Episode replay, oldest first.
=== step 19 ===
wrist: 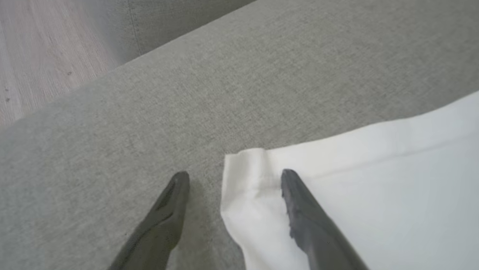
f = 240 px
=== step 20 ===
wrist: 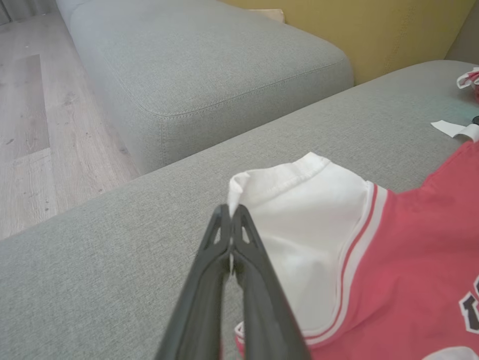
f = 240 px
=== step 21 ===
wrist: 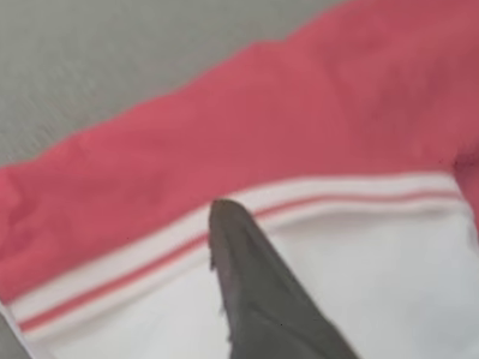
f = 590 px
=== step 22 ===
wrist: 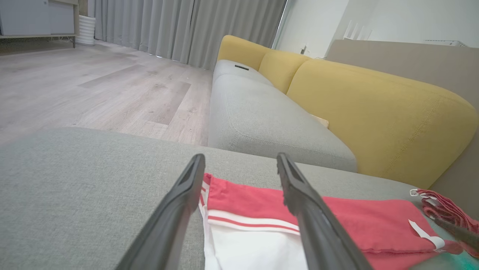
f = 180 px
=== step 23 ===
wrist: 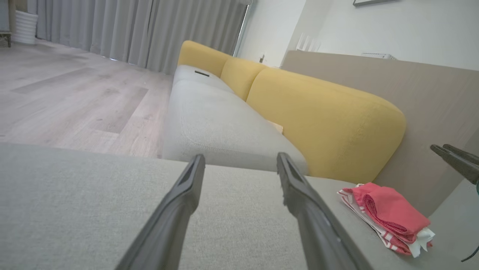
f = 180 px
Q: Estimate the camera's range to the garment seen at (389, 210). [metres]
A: 0.390 metres.
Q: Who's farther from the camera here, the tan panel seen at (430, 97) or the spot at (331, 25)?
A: The spot at (331, 25).
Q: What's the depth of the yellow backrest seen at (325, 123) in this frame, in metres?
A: 0.803 metres.
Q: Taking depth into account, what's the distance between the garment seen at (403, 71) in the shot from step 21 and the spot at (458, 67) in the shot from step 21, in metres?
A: 0.026 metres.
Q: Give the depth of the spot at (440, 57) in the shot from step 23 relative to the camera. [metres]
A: 0.901 metres.
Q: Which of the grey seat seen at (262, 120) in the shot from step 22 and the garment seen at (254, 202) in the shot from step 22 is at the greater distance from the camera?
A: The grey seat.
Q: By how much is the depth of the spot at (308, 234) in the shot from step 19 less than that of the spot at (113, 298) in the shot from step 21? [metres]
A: 0.118 metres.
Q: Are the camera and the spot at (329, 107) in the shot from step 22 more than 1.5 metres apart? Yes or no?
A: No.
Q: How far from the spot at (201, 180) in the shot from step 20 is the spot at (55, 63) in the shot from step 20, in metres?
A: 1.792 metres.
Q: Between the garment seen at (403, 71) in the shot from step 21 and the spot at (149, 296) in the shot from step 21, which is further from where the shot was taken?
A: The garment seen at (403, 71) in the shot from step 21.
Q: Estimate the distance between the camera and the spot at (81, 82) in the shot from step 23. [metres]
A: 1.604 metres.
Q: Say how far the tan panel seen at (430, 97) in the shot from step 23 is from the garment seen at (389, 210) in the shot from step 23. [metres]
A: 0.656 metres.
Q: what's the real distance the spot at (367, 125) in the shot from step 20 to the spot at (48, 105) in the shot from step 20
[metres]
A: 1.373 metres.
